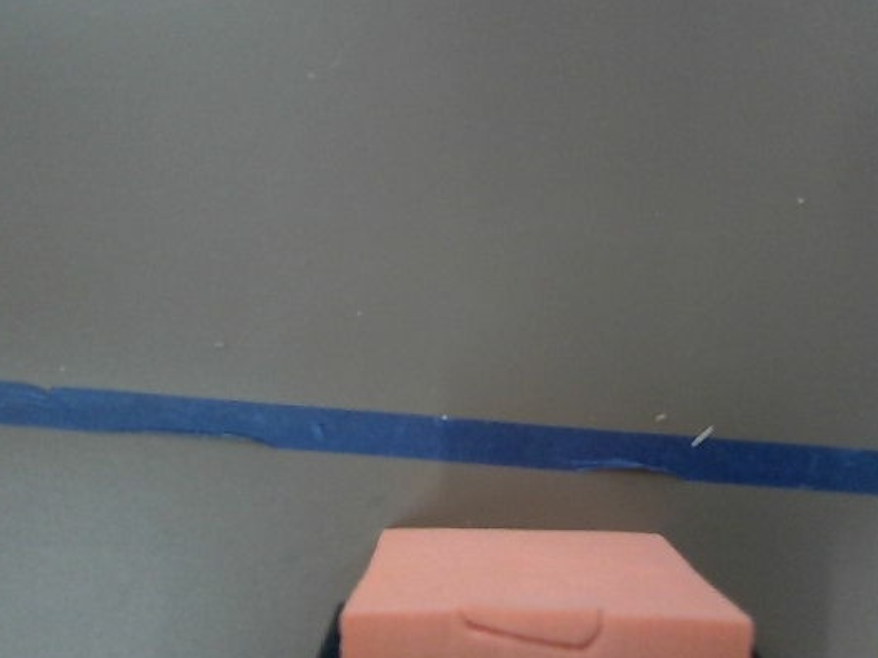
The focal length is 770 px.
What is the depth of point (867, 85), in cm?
17.0
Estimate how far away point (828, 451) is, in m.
0.17
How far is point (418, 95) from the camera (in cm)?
17.1
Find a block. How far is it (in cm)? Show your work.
Location: (494, 640)
Edges: (341, 642), (750, 642)
Apparent size = 750 - 341 = 409 px
True size ≈ 5.9 cm
Distance from the camera = focal length × true size / apparent size = 770 × 5.9 / 409 = 11.1 cm
